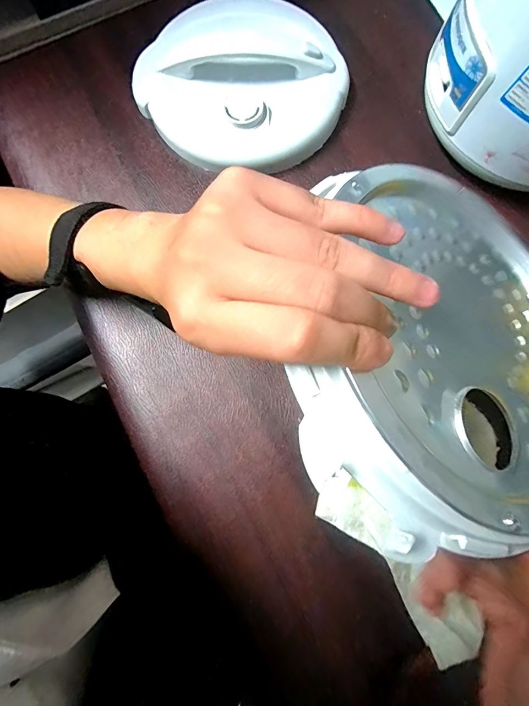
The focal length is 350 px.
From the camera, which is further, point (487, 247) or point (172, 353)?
point (172, 353)

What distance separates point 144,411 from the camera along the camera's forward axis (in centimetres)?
32.0

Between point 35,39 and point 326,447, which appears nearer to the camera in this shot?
point 326,447

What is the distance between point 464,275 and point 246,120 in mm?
247

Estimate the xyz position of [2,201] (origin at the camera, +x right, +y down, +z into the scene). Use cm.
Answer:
(-19.3, -11.2, 25.5)

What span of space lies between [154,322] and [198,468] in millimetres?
133

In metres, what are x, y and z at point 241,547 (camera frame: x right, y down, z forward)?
(-0.018, 0.155, 0.312)

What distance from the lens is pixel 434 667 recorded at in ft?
0.958

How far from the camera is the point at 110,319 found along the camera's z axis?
1.073ft

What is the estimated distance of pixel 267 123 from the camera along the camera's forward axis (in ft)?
1.031

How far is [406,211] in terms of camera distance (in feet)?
0.597

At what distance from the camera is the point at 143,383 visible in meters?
0.322

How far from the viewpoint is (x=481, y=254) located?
202 millimetres

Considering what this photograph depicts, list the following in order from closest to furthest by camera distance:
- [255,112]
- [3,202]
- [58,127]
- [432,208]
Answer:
[432,208]
[3,202]
[255,112]
[58,127]

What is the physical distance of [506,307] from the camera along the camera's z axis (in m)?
0.194

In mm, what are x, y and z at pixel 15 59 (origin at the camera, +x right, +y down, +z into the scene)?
(-278, -326, 364)

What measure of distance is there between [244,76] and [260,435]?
345 mm

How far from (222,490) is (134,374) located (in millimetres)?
124

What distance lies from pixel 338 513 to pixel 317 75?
0.406 meters

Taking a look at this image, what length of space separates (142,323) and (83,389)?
0.184 m

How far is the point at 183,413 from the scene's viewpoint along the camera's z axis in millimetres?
321

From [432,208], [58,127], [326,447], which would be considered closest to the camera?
[326,447]
